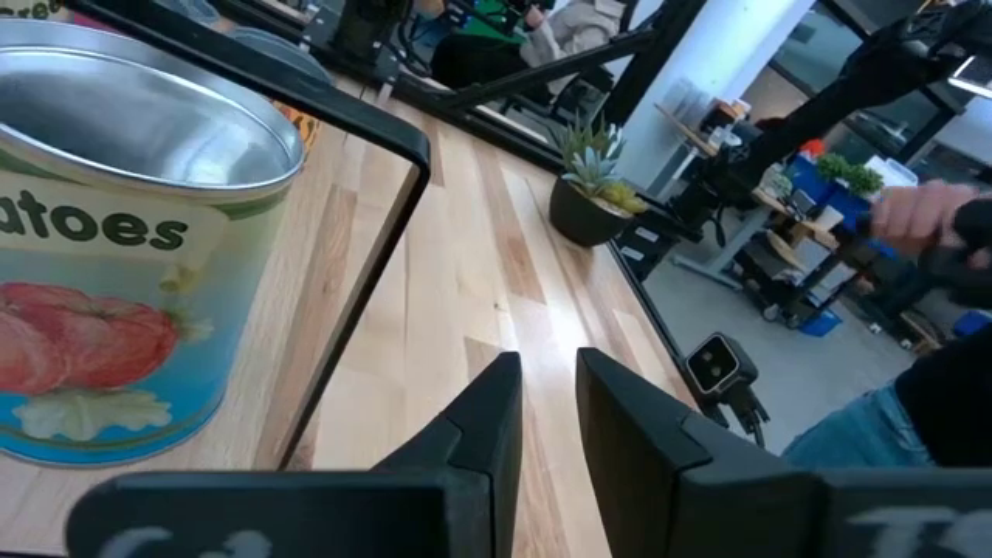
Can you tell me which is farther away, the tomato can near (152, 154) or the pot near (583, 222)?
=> pot
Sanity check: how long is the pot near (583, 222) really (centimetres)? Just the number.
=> 8.5
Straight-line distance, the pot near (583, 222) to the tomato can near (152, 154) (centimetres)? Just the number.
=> 49.8
